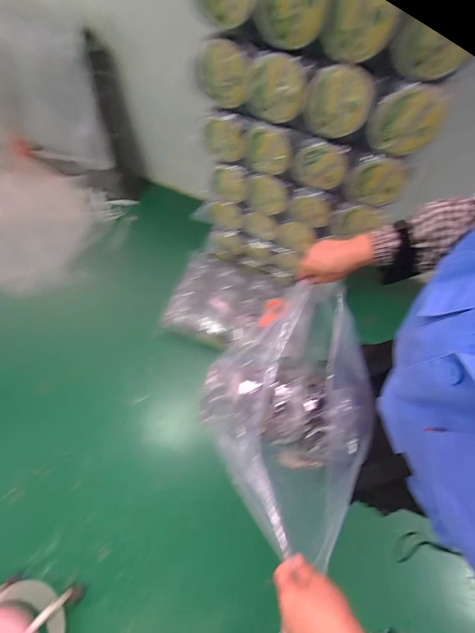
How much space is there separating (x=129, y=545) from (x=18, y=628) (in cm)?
34.8

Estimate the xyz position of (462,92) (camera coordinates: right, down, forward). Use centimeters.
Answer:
(50.7, -50.5, 64.0)

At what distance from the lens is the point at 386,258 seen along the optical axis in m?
0.454

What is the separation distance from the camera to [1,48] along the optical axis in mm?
1242

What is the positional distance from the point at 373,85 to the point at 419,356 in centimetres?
74.0

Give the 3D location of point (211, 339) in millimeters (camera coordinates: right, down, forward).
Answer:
(-118, 106, 1300)

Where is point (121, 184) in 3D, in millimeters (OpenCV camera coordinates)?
(-698, -797, 1715)

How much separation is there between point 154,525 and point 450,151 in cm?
162.3

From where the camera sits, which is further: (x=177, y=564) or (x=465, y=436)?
(x=177, y=564)

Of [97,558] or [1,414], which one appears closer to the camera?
[97,558]

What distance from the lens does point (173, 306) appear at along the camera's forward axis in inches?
52.19

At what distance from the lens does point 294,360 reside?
4.074ft

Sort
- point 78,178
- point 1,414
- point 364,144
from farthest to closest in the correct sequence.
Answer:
point 78,178 → point 1,414 → point 364,144

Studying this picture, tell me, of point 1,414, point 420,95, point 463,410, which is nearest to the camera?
point 463,410

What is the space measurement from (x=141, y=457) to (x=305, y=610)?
1.173 metres

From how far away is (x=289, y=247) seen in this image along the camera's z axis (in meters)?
1.258

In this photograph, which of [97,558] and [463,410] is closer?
[463,410]

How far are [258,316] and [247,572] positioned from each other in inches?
40.63

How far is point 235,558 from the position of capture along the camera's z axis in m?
1.149

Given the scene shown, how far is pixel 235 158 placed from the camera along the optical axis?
1004 mm

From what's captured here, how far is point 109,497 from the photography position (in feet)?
3.870

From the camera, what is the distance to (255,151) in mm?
946

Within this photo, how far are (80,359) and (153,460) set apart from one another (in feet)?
1.967
